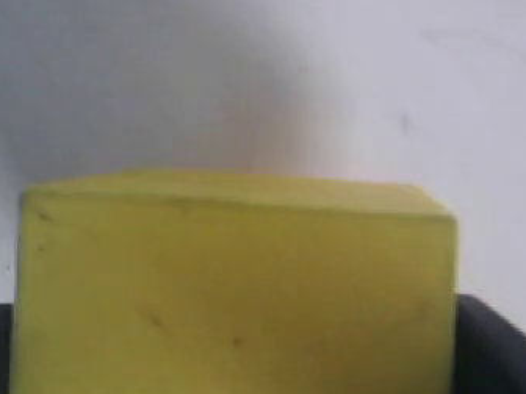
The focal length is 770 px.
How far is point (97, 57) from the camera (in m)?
0.19
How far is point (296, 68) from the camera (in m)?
0.18
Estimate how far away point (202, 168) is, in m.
0.19
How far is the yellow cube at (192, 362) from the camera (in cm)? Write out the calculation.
True span ≈ 5.2 cm
Edges: (14, 356), (450, 373)
Apparent span = √((450 − 14)² + (373 − 356)²) = 436 px
Depth = focal length × true span ÷ apparent span = 770 × 5.2 ÷ 436 = 9.2 cm
